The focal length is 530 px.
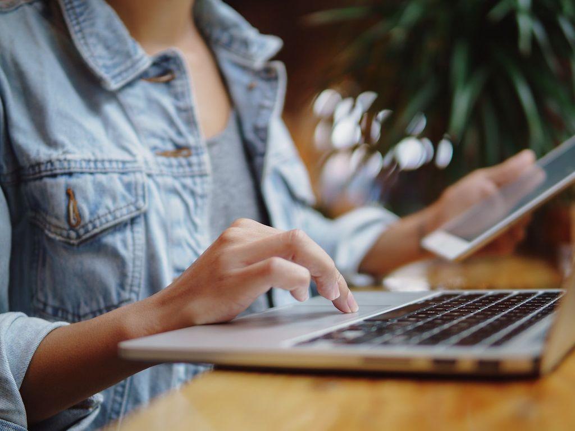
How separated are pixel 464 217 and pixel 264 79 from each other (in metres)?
0.49

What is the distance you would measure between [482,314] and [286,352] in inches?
8.0

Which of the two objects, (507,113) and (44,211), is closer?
(44,211)

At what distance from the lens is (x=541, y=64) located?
134cm

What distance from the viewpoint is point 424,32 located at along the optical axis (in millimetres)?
1436

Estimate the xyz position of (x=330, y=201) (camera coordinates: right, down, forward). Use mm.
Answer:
(138, -46, 1705)

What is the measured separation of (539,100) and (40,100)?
1.17 metres

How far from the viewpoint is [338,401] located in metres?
0.33

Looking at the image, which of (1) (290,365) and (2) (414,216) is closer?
(1) (290,365)

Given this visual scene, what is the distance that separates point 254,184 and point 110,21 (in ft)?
1.25

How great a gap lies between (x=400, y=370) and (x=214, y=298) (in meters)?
0.19

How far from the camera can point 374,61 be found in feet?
4.96

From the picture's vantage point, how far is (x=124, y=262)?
735 millimetres

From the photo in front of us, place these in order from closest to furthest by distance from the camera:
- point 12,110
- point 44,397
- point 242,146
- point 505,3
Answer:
point 44,397
point 12,110
point 242,146
point 505,3

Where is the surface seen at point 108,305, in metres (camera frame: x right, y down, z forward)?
(-0.25, 0.12, 0.73)

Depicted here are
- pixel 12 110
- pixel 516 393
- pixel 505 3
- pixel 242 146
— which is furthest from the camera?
pixel 505 3

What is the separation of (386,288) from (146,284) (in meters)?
0.49

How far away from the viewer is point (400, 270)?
1.16 meters

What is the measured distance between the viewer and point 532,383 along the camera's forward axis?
33 centimetres

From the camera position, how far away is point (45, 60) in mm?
757

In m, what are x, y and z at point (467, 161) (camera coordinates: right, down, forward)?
(0.47, -0.14, 1.38)

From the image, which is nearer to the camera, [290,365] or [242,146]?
[290,365]

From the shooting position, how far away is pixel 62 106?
742 millimetres
